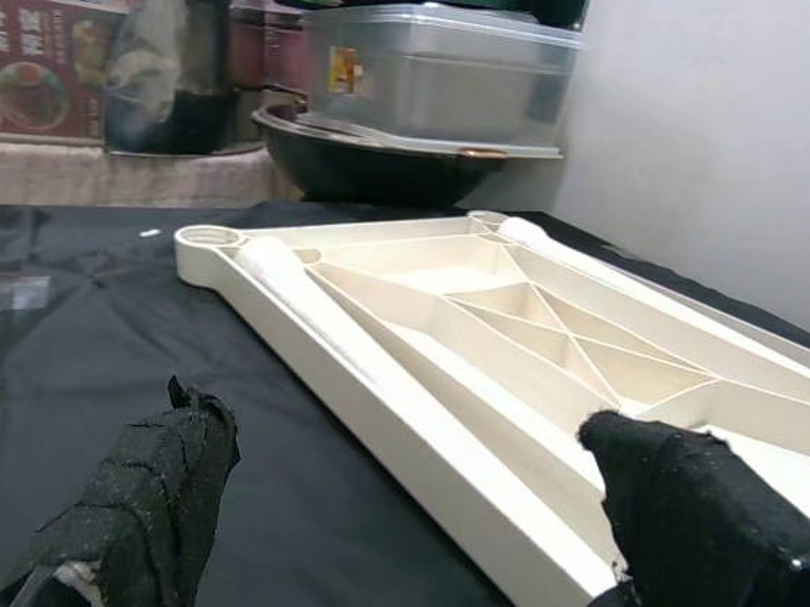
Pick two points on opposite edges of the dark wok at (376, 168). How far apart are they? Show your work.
Physical size ≈ 26.0 cm
Endpoints: (264, 145), (472, 188)
Size in the image = √((472 - 264)² + (188 - 145)²) = 212 px
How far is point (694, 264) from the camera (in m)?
0.619
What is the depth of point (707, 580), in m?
0.072
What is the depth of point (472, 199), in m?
0.784
